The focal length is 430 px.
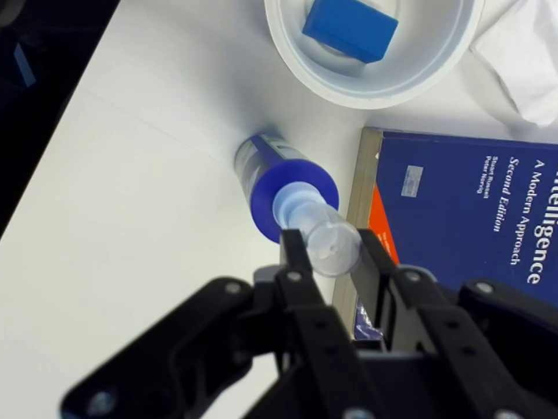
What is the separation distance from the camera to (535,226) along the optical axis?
1.299 feet

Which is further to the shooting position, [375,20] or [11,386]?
[11,386]

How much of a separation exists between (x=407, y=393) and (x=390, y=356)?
0.012 meters

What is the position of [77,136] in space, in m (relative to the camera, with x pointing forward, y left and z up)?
(0.352, 0.172, 0.062)

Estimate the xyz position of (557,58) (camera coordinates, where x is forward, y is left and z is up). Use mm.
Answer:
(383, -236, 129)

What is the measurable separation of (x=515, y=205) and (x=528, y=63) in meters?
0.122

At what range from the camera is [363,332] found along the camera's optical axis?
0.397 meters

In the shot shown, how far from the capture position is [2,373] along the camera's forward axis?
0.397 metres

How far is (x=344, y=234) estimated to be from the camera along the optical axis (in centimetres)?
16.0

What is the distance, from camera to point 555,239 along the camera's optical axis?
15.86 inches

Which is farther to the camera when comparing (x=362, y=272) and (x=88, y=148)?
(x=88, y=148)

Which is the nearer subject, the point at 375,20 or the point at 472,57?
the point at 375,20

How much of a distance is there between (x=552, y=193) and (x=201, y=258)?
0.317 m

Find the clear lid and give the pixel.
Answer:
(334,248)

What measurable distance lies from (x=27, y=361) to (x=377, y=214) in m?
0.360

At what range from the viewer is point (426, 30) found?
0.353 meters

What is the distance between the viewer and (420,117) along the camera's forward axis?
0.394 m

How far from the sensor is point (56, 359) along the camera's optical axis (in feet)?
1.326
